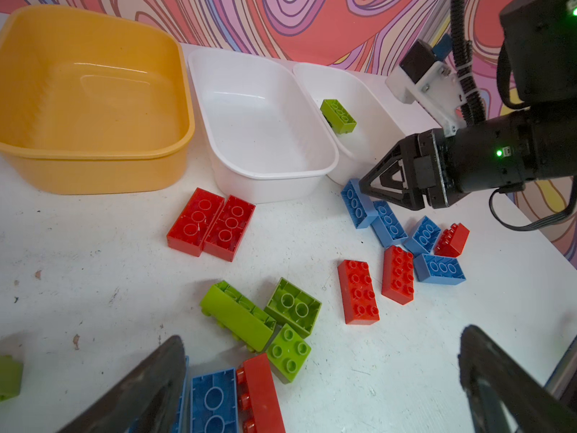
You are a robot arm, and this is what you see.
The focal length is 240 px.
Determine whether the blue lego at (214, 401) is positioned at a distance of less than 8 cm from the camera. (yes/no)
no
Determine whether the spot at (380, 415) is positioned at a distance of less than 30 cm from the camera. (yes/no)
yes
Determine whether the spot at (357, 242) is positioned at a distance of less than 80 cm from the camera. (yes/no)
yes
